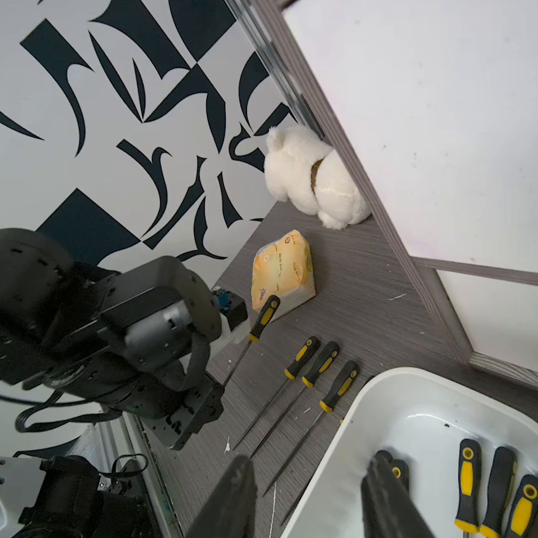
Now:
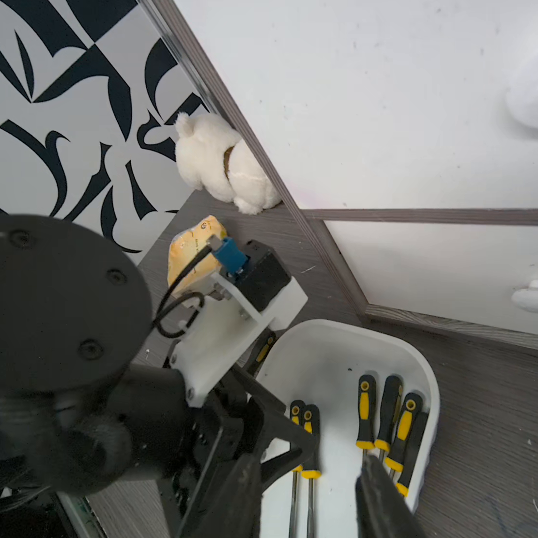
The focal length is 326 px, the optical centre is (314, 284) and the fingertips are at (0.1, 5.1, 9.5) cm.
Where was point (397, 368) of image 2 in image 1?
[511, 439]
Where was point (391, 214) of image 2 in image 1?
out of view
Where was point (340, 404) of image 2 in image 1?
[434, 467]
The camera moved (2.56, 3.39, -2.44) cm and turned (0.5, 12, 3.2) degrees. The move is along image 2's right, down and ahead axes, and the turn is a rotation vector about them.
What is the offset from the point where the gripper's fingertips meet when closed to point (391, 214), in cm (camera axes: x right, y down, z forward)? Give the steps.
In image 1: out of view, so can't triangulate
Depth ≈ 19.8 cm
Right of the camera ≈ 4.7 cm
Down from the camera ≈ -4.0 cm
Offset = (right, down, depth) - fingertips = (4.7, -4.0, 19.8) - (0.1, 5.1, 9.5) = (4.6, -9.1, 10.3) cm
Between the fingers? no
